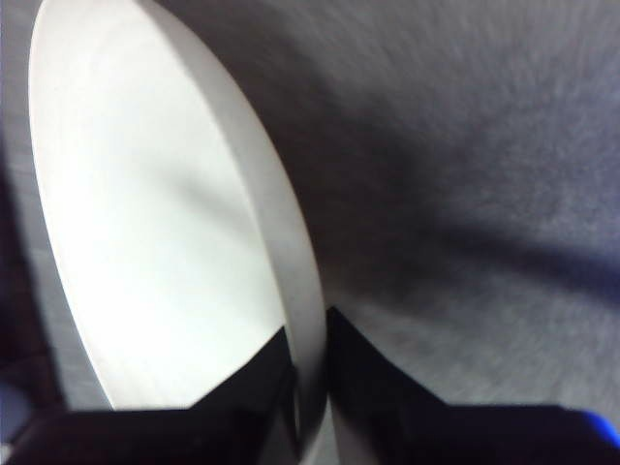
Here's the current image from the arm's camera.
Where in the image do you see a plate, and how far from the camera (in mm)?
<146, 243>, 202 millimetres
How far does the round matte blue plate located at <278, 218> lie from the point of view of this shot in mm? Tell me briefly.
I don't see any round matte blue plate in this image.
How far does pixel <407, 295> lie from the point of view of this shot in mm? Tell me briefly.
Roughly 163 millimetres.
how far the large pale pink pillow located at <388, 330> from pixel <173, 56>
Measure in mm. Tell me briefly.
This photo doesn't show any large pale pink pillow.
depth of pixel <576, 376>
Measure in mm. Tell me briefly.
138 millimetres or so.
